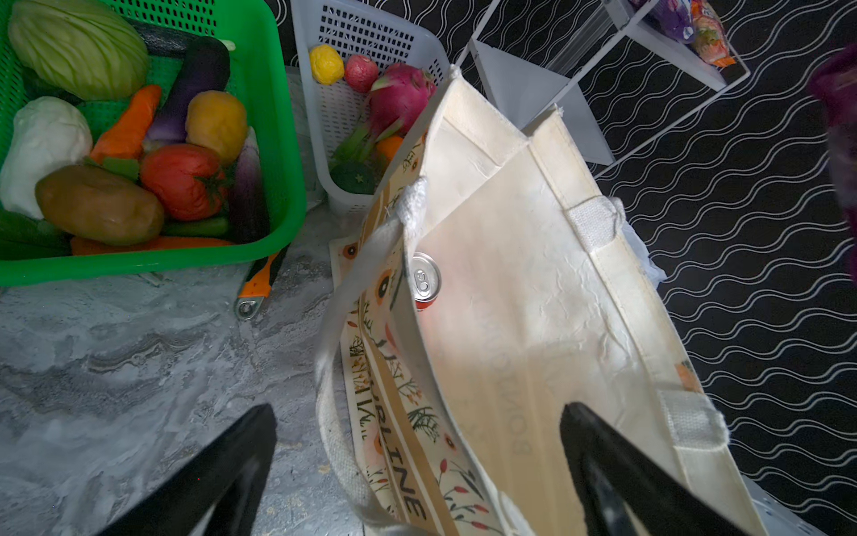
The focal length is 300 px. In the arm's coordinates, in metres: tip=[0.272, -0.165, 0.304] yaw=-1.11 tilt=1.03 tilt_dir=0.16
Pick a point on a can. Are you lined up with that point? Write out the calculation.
Can: pixel (424, 266)
Spot straight below the gripper: (297, 424)
Gap right in the picture ≈ 0.097 m
Gap up in the picture ≈ 0.148 m
Picture right, in the arm's axes = (cos(yaw), sin(yaw)) = (cos(-1.11), sin(-1.11)) = (0.445, -0.896)
Picture up, in the arm's axes = (-sin(yaw), cos(yaw)) = (0.896, 0.445)
Move = gap right · picture right + gap up · picture up = 0.097 · (0.445, -0.896) + 0.148 · (0.896, 0.445) = (0.176, -0.021) m
New position = tip + move = (0.272, -0.165) + (0.176, -0.021) = (0.448, -0.186) m
Distance to move = √(0.176² + (-0.021)²) = 0.177 m
Lined up (within 0.02 m)? 0.177 ≥ 0.02, so no
